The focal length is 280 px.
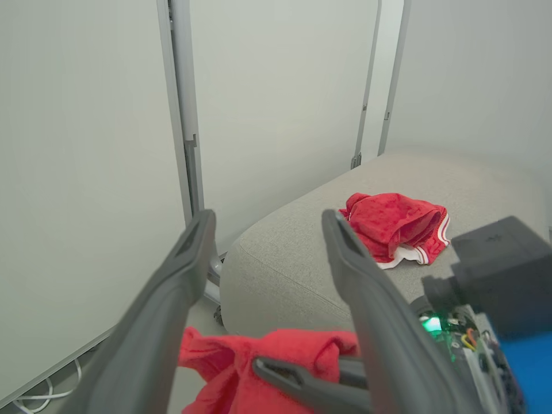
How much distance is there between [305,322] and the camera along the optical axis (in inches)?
18.07

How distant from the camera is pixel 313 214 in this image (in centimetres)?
64.2

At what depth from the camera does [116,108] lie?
55.4cm

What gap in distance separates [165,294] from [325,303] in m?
0.412

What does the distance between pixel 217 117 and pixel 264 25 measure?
0.294 metres

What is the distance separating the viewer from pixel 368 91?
140.2 cm

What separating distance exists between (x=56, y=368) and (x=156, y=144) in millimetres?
563

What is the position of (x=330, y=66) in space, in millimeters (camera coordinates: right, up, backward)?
(216, 556, -1083)

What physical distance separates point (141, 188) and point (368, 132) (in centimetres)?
122.5

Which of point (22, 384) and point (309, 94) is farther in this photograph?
point (309, 94)

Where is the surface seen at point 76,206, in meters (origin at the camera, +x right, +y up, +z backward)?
(-0.400, 0.001, -0.554)

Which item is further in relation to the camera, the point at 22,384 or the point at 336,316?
the point at 22,384

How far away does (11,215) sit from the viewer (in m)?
0.471

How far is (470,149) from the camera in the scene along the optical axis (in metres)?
1.204

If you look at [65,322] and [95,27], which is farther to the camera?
[65,322]

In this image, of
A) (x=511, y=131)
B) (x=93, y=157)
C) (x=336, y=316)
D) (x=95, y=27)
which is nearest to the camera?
(x=336, y=316)

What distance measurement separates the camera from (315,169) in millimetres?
1273

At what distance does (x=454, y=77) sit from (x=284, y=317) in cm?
123.1

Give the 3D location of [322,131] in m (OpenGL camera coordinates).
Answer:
(0.206, 0.330, -1.210)

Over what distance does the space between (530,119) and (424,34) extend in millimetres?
546

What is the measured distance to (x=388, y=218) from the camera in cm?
48.1

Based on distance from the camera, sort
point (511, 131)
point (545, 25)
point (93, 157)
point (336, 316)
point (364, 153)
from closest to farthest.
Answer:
point (336, 316) → point (93, 157) → point (545, 25) → point (511, 131) → point (364, 153)

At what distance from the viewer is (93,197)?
57.4cm
